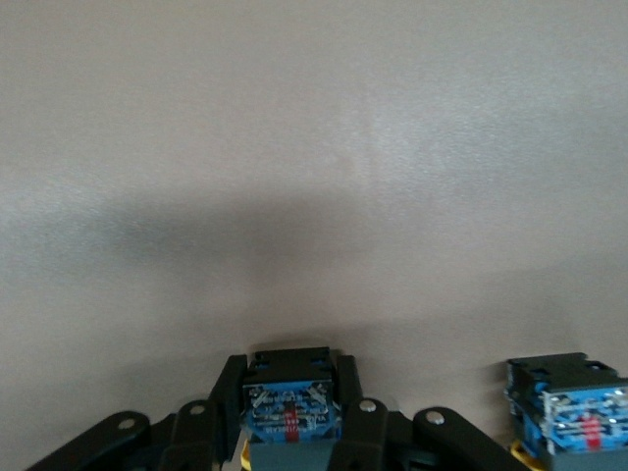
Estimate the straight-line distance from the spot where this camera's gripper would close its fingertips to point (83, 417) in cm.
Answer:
9.4

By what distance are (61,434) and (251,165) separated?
0.146 m

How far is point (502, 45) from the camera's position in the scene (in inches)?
5.74

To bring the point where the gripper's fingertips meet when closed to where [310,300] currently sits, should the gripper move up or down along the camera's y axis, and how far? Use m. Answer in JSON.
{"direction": "up", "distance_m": 0.033}

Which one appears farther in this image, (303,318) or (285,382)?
(303,318)

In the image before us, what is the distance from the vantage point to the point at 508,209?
0.504ft

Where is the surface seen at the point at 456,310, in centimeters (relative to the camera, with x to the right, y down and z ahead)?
(5.9, 3.1, 15.9)

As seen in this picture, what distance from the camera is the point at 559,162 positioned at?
0.151 meters

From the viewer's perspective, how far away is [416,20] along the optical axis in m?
0.145

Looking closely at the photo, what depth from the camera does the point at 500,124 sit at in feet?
0.491

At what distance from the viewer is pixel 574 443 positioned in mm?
135

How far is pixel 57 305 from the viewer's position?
0.524ft

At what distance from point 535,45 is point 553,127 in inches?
1.27

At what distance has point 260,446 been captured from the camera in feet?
0.451

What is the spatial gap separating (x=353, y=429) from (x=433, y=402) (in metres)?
0.076

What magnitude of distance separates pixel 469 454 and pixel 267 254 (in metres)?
0.098

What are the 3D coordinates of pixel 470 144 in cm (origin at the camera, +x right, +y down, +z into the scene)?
(6.1, -3.7, 15.1)

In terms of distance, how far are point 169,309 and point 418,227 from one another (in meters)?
0.109

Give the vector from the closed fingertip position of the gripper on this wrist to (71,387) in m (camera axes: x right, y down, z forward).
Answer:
(-0.096, 0.006, 0.000)

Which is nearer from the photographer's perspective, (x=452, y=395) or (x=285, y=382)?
(x=285, y=382)

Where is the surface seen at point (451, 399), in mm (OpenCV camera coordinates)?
(59, 71, 164)

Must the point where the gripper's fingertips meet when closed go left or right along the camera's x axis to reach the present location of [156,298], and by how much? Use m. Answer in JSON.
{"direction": "left", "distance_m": 0.056}

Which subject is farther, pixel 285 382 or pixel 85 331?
pixel 85 331

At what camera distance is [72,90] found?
0.488ft

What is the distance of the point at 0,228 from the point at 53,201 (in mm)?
25
